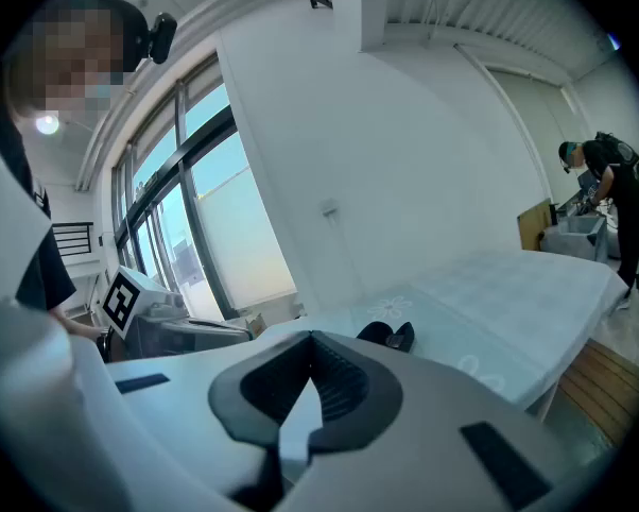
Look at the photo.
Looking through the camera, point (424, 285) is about 55.2 centimeters away.
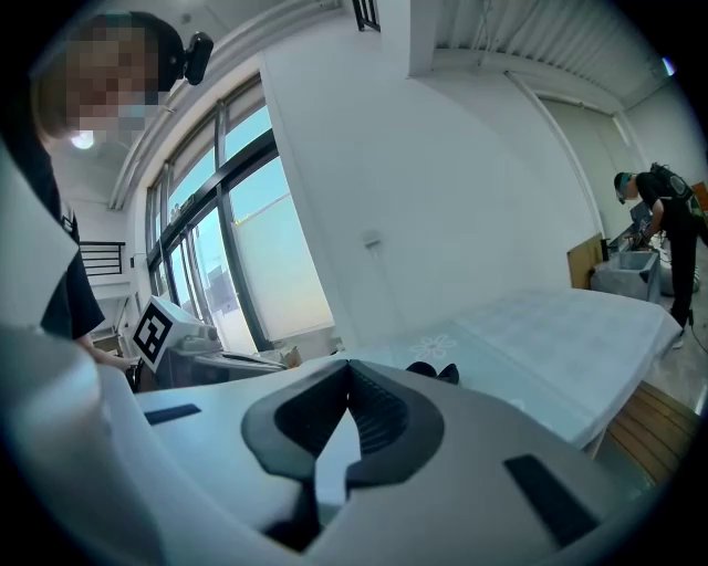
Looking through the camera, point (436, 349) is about 47.5 centimeters away.
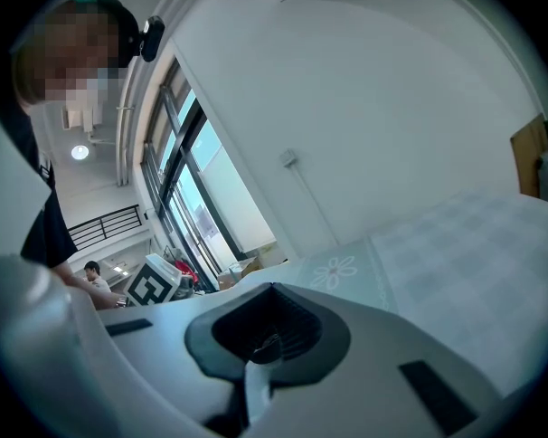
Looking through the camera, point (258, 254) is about 170.7 centimeters away.
